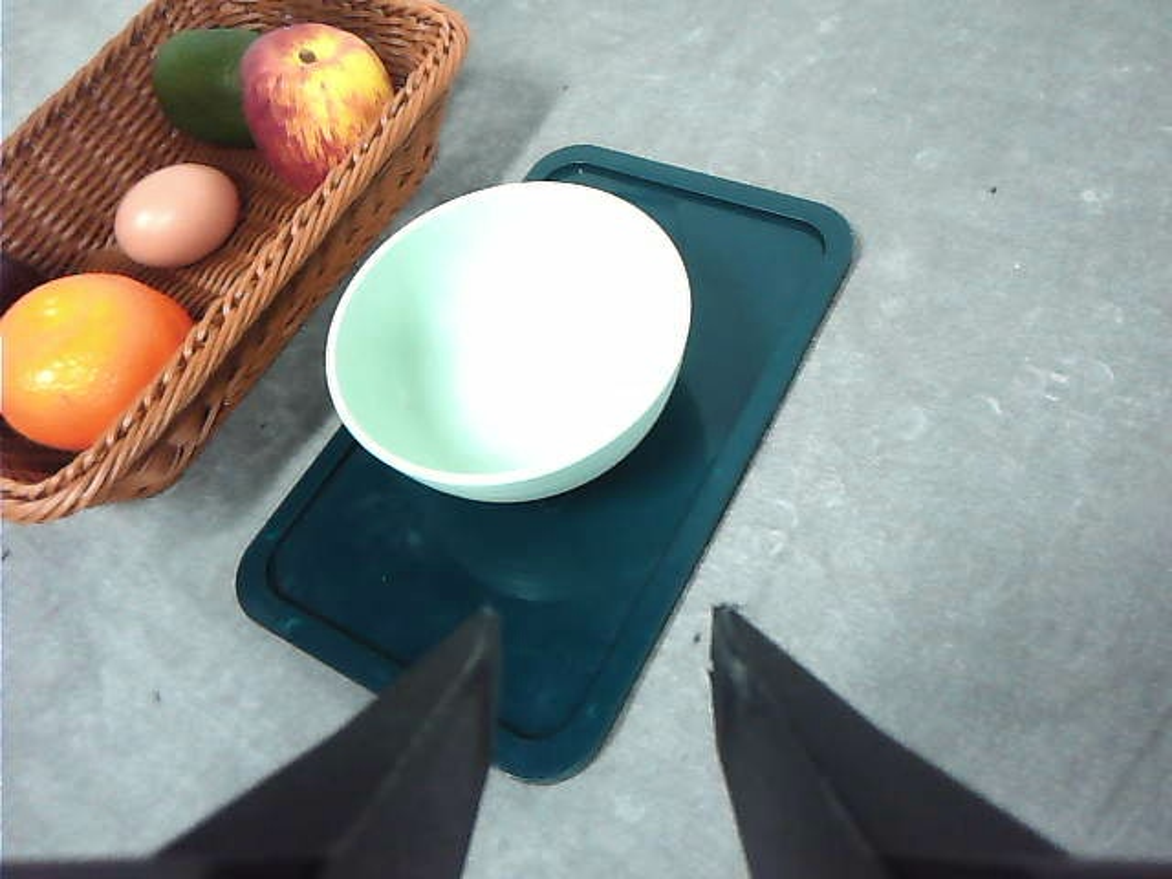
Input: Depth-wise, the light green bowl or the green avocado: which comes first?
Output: The light green bowl.
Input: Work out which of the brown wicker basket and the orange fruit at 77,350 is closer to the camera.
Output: The orange fruit.
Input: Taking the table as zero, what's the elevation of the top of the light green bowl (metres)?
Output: Approx. 0.061 metres.
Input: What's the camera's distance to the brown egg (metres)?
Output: Approx. 0.386 metres.
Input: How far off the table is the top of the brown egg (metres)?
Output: Approx. 0.048 metres.
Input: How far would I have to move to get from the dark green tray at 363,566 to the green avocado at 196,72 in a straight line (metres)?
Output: Approx. 0.269 metres.
